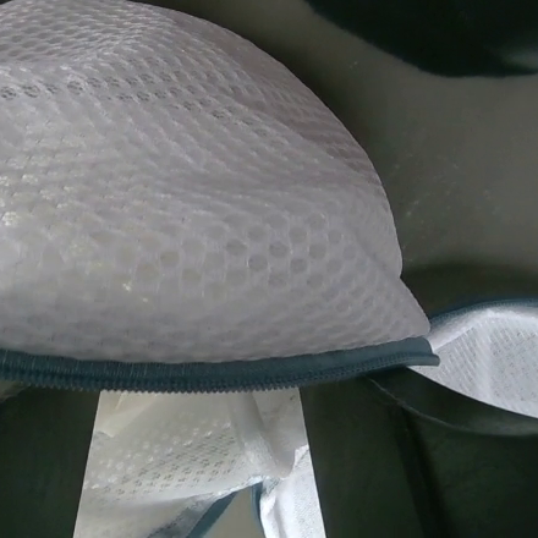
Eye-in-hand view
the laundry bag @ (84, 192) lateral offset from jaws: Left: 1.7 centimeters
